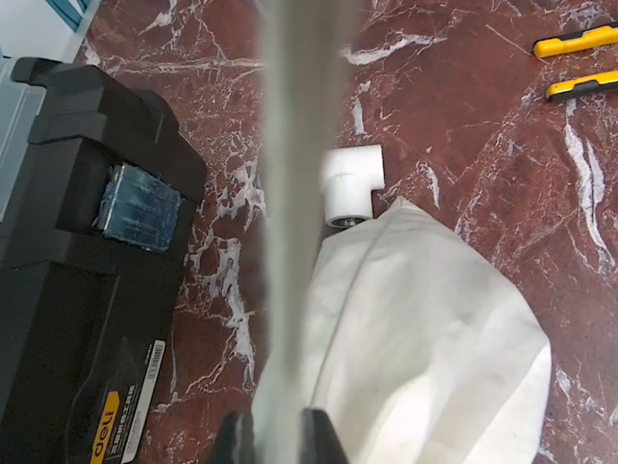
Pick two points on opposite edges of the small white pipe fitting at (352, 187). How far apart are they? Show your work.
Actual size ≈ 5.0 cm
Opposite edges: (322, 190), (384, 184)
Size in pixels = √((384 − 322)² + (190 − 184)²) = 62 px
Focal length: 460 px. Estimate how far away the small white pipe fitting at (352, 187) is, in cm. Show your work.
Distance = focal length × actual size / size in pixels = 460 × 5.0 / 62 = 37.1 cm
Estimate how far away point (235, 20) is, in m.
0.490
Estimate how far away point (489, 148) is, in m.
0.377
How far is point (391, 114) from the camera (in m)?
0.410
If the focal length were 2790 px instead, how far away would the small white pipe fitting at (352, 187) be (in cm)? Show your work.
Distance = focal length × actual size / size in pixels = 2790 × 5.0 / 62 = 225.0 cm
